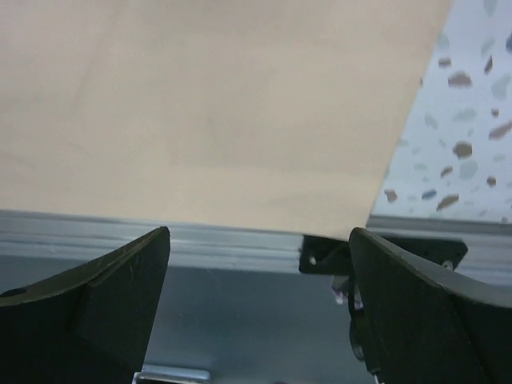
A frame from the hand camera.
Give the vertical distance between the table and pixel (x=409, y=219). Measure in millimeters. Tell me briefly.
Relative to the table, the height of pixel (x=409, y=219) is 0mm.
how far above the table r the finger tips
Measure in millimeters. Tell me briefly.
The tool tip's height over the table is 163mm.
